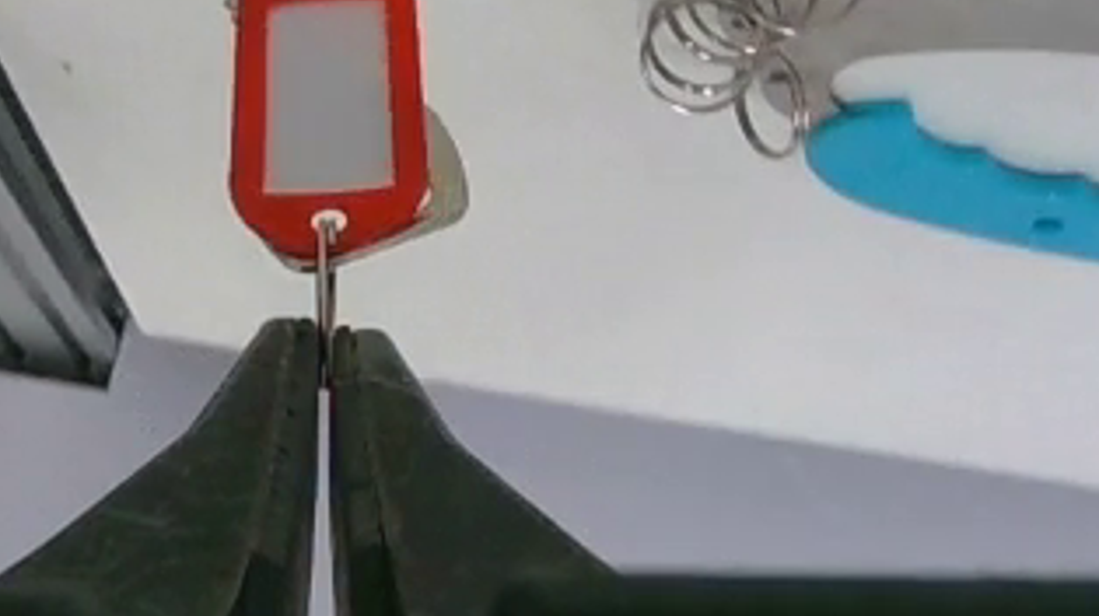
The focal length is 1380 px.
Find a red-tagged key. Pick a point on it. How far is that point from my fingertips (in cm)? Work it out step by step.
Where the fingertips would meet: at (322, 337), depth ≈ 14.9 cm
Red-tagged key: at (330, 106), depth ≈ 15.2 cm
Ahead = object depth - fingertip depth = 15.2 - 14.9 = 0.3 cm
Right of the fingertips ≈ 0.1 cm
Down from the fingertips ≈ -2.5 cm
Straight-line distance = sqrt(ahead^2 + right^2 + down^2) = sqrt(0.3^2 + 0.1^2 + (-2.5)^2) = 2.5 cm
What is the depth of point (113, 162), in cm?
38.0
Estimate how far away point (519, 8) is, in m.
0.280
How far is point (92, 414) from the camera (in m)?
0.556
